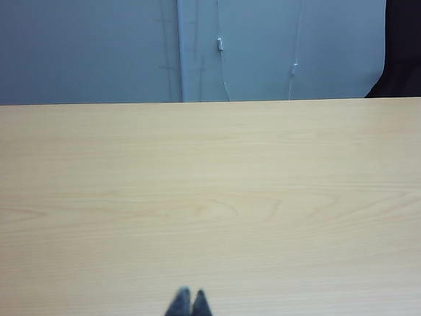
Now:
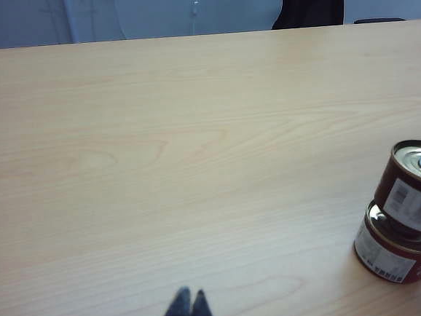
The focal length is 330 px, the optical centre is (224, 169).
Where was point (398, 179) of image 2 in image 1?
out of view
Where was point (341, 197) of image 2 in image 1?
out of view
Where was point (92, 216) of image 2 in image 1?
[218, 263]
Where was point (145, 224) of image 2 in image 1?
[265, 279]
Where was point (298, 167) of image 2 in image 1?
[418, 244]
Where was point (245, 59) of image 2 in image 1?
[353, 126]
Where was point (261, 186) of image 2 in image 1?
[379, 259]
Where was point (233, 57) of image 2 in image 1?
[341, 124]
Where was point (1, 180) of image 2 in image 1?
[145, 218]
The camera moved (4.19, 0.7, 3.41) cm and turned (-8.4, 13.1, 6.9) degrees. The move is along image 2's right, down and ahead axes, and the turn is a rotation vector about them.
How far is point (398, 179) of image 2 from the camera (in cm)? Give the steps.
Match in image 1: out of view, so can't triangulate
Depth by eye ≈ 20.9 cm
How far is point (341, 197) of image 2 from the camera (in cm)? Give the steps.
Match in image 1: out of view, so can't triangulate
Depth by eye ≈ 30.7 cm
